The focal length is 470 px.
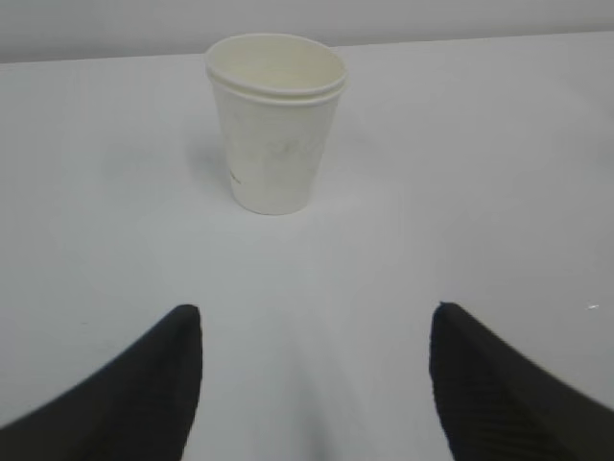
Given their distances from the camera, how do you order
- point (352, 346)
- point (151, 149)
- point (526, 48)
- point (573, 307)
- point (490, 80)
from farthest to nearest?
point (526, 48)
point (490, 80)
point (151, 149)
point (573, 307)
point (352, 346)

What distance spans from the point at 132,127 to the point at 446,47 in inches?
13.92

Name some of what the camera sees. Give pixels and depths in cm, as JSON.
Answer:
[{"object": "paper cup", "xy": [276, 126], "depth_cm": 24.4}]

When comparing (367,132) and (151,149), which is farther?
(367,132)

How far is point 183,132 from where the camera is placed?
35.4 centimetres

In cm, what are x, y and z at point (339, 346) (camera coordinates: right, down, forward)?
(1.5, 6.2, 22.5)

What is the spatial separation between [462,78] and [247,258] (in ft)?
1.052

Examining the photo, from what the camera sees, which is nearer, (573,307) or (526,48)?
(573,307)

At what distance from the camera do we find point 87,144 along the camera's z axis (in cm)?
33.1

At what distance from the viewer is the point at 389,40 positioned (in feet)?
1.796

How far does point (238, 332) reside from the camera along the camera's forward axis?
0.743ft

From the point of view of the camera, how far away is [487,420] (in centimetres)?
8.6

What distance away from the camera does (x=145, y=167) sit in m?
0.317

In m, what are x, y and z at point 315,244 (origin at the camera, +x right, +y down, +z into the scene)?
(0.005, 0.017, 0.276)

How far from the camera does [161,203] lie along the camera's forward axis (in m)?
0.292

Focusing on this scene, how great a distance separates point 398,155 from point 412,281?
0.126 meters

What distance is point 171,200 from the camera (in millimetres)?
295

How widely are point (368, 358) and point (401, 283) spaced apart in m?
0.052
